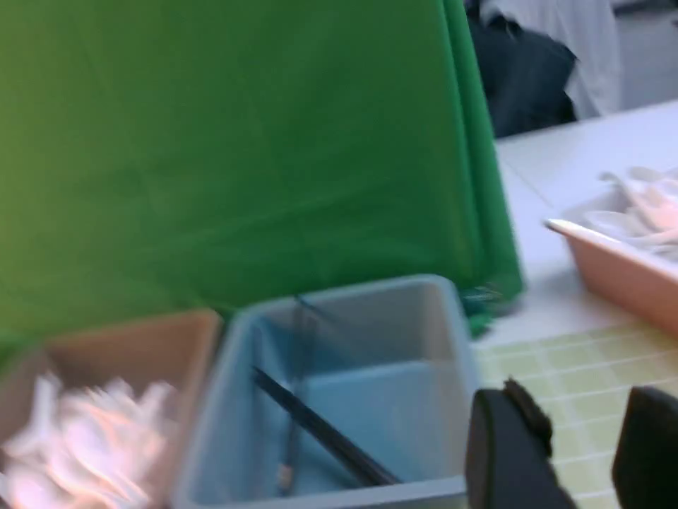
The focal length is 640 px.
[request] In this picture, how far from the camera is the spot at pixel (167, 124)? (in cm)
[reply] Roughly 61.1 cm
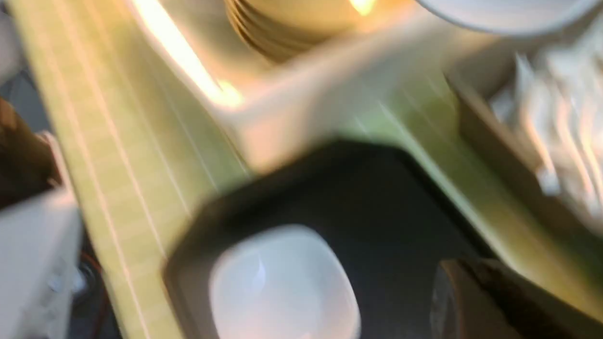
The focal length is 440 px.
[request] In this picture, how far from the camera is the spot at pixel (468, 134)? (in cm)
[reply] Roughly 49.3 cm
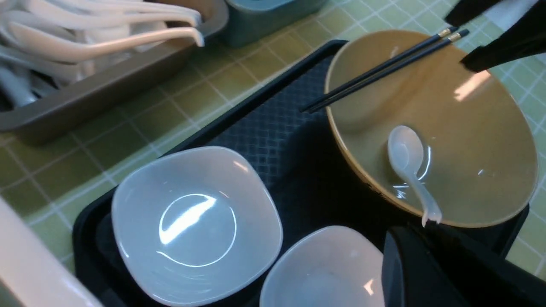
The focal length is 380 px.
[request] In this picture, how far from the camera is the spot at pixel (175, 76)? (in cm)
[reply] Roughly 41.1 cm
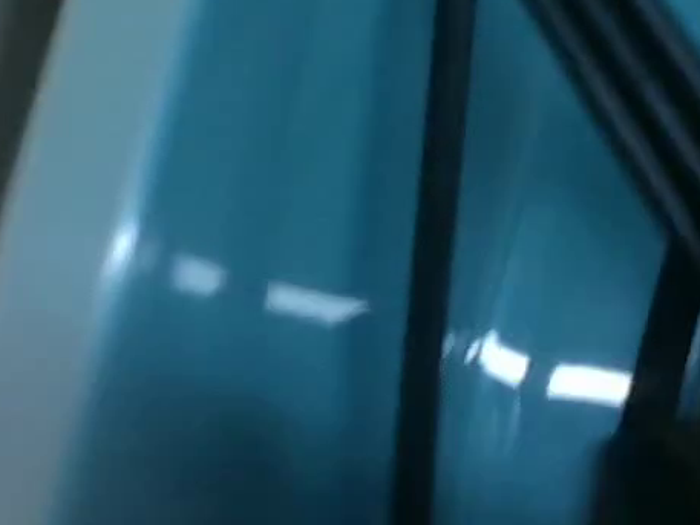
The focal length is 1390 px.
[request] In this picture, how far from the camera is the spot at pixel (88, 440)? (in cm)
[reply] Roughly 12.5 cm
